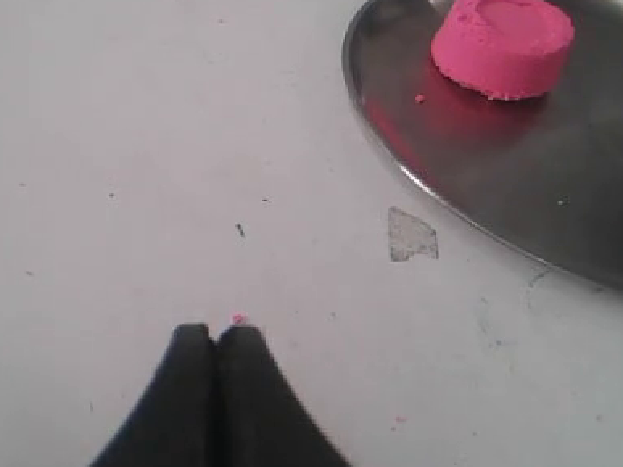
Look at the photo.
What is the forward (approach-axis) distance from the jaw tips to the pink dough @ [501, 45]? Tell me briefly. 0.291 m.
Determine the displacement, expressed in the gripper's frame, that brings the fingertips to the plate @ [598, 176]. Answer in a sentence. You'd move 0.183 m to the right, 0.062 m down and 0.252 m forward.
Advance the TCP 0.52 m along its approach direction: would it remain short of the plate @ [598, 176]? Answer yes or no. No
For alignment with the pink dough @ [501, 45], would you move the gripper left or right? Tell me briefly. Should be right.
